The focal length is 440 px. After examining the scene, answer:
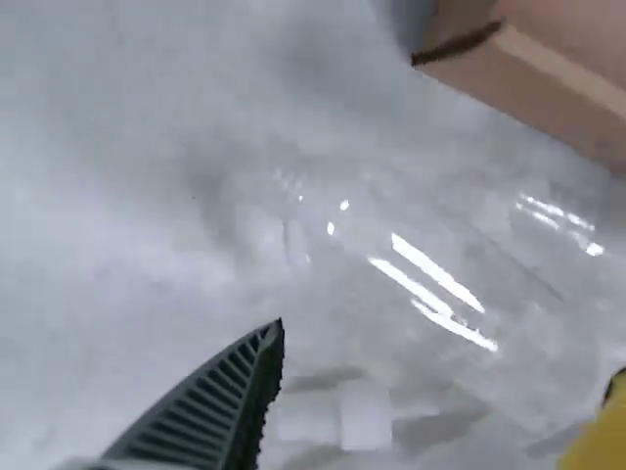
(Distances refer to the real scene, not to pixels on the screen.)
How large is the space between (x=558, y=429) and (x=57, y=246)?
8.16 inches

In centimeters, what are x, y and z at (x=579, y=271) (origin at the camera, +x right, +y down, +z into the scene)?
(9.8, 1.3, 16.4)

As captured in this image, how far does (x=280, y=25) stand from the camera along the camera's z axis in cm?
13.1

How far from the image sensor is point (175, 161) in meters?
0.14

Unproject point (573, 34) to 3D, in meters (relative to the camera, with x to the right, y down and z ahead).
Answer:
(0.081, -0.063, 0.138)

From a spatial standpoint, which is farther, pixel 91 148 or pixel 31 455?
pixel 31 455

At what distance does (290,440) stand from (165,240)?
9.5 centimetres

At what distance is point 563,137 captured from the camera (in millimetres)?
143

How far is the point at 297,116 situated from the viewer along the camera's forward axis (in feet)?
0.46

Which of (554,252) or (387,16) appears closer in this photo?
(387,16)

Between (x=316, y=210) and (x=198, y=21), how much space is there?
0.220ft

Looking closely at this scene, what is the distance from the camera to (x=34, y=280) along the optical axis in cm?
14.9

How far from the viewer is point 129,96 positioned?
134 millimetres

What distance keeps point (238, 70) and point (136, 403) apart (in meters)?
0.13

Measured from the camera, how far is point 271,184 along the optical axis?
145 mm

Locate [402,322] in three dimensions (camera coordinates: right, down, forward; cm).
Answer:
(3.3, 3.2, 16.6)

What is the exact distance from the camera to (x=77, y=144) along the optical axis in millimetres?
137

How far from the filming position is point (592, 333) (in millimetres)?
173

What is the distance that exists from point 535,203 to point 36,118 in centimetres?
16.4
